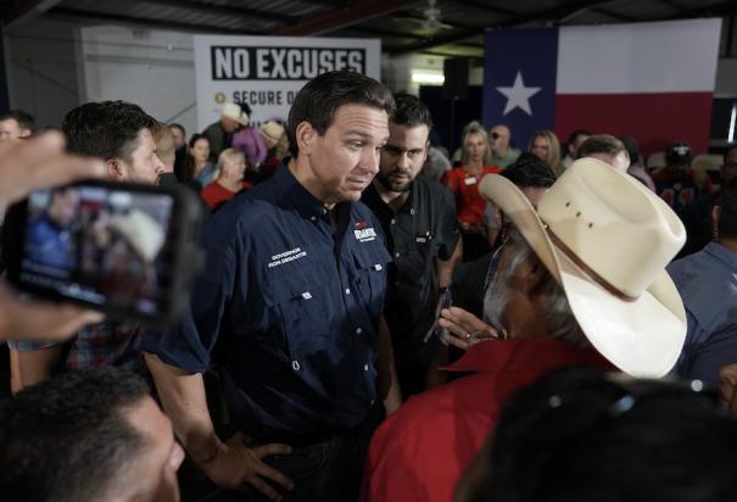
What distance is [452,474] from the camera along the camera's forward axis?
0.88 meters

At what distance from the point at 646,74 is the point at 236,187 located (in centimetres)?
475

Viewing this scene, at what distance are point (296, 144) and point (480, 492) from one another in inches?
50.3

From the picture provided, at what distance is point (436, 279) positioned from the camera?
8.80ft

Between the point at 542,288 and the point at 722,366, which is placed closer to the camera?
the point at 542,288

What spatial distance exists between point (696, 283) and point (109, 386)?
1668 mm

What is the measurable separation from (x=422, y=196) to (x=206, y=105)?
4.29 meters

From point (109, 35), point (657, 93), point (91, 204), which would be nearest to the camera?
point (91, 204)

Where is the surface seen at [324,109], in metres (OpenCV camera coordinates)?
(-0.13, -0.42, 1.55)

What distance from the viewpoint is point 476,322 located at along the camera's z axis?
148cm

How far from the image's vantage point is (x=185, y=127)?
38.7 ft

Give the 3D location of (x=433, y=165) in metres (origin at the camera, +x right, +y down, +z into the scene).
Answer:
(0.62, -0.83, 5.11)

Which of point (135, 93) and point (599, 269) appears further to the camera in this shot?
point (135, 93)

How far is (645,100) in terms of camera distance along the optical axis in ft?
19.7

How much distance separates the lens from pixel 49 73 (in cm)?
992

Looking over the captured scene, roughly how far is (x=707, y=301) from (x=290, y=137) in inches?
54.8

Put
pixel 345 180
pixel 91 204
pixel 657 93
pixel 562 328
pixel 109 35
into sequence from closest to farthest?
pixel 91 204
pixel 562 328
pixel 345 180
pixel 657 93
pixel 109 35

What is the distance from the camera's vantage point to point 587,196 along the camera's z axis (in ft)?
3.74

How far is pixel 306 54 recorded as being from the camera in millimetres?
6160

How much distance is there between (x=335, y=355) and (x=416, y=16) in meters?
11.1

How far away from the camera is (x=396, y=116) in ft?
8.23

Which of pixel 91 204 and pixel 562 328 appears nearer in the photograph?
pixel 91 204

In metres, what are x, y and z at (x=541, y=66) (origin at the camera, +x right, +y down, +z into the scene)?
(2.03, -2.17, 6.23)
